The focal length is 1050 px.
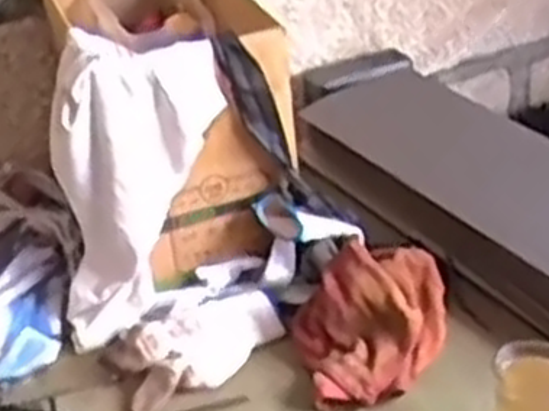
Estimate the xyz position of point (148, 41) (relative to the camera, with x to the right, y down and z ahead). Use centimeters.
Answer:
(-12.2, -15.9, 103.8)

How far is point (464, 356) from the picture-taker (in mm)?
859

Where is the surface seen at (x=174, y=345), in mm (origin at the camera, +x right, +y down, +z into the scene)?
(-84, 118, 884)

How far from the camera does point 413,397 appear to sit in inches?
32.33

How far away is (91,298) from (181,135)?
7.23 inches

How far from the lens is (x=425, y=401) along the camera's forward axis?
814mm

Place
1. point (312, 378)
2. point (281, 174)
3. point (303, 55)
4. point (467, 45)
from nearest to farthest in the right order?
point (312, 378)
point (281, 174)
point (303, 55)
point (467, 45)

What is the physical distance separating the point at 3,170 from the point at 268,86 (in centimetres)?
36.6

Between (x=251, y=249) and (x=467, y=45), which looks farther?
(x=467, y=45)

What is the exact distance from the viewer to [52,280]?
103.0 centimetres

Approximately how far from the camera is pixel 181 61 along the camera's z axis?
888 millimetres

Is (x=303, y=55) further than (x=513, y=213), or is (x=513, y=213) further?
(x=303, y=55)

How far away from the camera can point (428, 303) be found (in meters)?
0.882

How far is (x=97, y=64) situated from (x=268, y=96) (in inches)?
5.79

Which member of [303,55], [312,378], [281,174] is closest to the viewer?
[312,378]

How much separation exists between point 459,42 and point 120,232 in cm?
72.4

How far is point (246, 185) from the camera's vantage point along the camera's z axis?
958mm

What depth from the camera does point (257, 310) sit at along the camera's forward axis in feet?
3.033

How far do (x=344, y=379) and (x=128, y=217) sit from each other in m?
0.241

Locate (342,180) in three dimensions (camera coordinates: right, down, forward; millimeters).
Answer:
(74, -27, 1142)

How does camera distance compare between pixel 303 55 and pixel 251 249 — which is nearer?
pixel 251 249

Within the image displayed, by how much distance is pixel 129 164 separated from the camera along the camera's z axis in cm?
90.5

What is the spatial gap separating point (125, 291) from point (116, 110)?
16.9 cm
